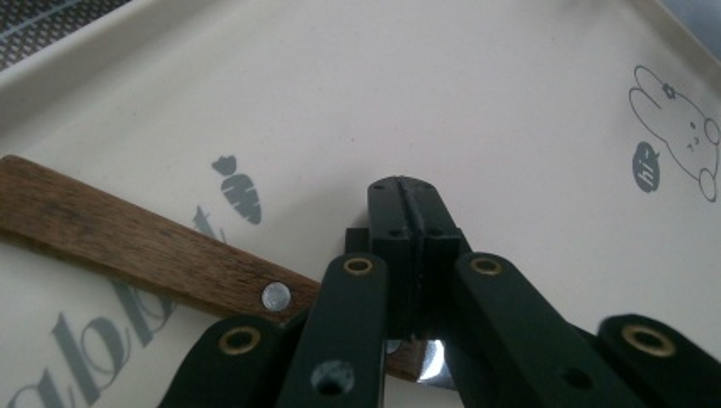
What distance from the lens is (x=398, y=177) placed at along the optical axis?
118 millimetres

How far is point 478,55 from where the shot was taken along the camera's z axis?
0.16 metres

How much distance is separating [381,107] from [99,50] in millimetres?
81

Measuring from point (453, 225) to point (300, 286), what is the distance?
3.8cm

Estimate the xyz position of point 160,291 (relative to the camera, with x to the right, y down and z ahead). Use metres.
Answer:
(-0.045, 0.020, 0.083)

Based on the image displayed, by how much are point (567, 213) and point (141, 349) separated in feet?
0.49

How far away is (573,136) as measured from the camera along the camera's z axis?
16.7 cm

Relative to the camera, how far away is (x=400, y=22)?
0.15 m

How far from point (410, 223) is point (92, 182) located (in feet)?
0.25

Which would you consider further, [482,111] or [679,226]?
[679,226]

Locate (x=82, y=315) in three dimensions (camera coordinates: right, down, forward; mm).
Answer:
(-59, 24, 78)

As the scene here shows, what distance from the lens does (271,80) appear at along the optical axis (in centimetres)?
11.4

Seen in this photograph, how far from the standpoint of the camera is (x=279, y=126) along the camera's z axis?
0.363ft

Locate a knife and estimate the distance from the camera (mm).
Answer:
[145, 250], 84 mm

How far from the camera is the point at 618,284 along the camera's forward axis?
0.15 meters

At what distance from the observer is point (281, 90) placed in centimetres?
11.4

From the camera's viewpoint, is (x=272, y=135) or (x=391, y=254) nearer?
(x=391, y=254)

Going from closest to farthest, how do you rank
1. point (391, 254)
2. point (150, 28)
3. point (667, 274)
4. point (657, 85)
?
point (391, 254), point (150, 28), point (667, 274), point (657, 85)
